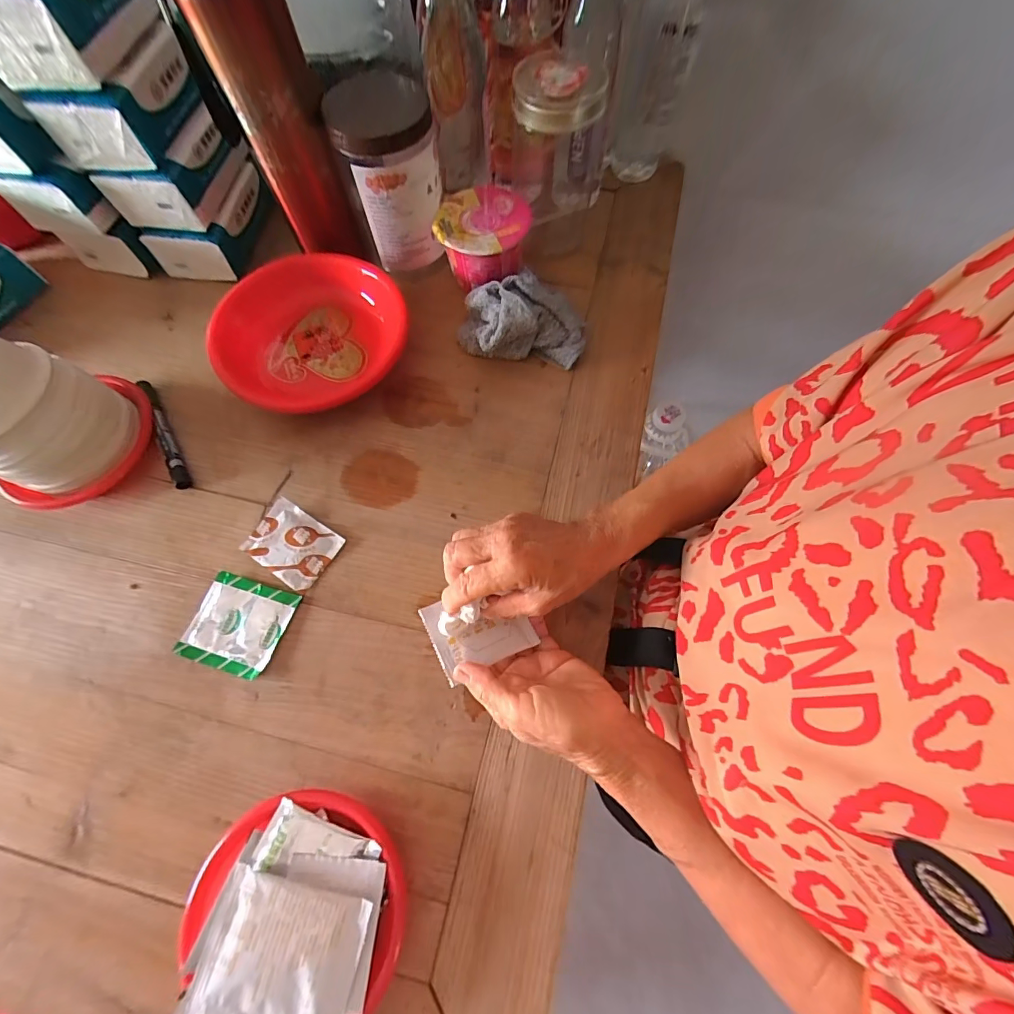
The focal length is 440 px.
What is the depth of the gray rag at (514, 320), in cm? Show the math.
Edges: (458, 332), (585, 332)
True span across the line of sight ~ 13.3 cm
Span in pixels = 585 - 458 = 127 px
Depth = focal length * true span / span in pixels = 440 * 13.3 / 127 = 46.1 cm
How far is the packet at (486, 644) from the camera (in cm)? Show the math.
Edges: (440, 664), (529, 619)
True span across the line of sight ~ 7.7 cm
Span in pixels = sqrt((529 - 440)**2 + (664 - 619)**2) = 100 px
Depth = focal length * true span / span in pixels = 440 * 7.7 / 100 = 33.9 cm
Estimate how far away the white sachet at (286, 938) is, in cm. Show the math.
Edges: (187, 960), (370, 960)
True span across the line of sight ~ 11.6 cm
Span in pixels = 370 - 187 = 183 px
Depth = focal length * true span / span in pixels = 440 * 11.6 / 183 = 27.9 cm
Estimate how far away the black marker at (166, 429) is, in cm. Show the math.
Edges: (143, 380), (186, 489)
True span across the line of sight ~ 11.7 cm
Span in pixels = sqrt((186 - 143)**2 + (489 - 380)**2) = 117 px
Depth = focal length * true span / span in pixels = 440 * 11.7 / 117 = 44.0 cm
